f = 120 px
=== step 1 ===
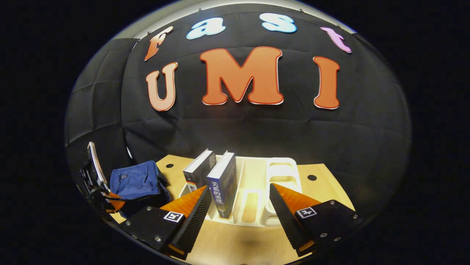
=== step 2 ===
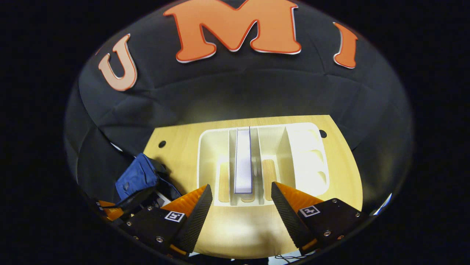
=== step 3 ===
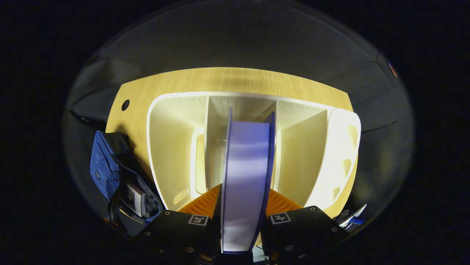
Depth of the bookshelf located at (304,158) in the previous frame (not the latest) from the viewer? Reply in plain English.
It's roughly 0.25 meters from the lens.

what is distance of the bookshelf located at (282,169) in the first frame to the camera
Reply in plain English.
Looks like 0.35 meters.

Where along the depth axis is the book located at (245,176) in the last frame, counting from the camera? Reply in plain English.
0.10 meters from the camera.

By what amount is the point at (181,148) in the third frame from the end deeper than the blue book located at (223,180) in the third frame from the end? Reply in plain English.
About 0.42 meters.

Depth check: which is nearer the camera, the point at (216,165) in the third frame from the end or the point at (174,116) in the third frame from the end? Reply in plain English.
The nearer one is the point at (216,165) in the third frame from the end.

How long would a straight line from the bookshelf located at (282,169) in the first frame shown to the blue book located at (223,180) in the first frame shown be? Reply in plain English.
I get 0.20 meters.

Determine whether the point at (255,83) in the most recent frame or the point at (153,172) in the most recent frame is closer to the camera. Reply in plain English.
It looks like the point at (153,172) in the most recent frame is nearer.

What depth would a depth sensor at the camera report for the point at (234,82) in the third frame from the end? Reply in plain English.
0.46 meters.

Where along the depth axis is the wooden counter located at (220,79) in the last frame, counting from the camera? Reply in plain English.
It's 0.31 meters away.

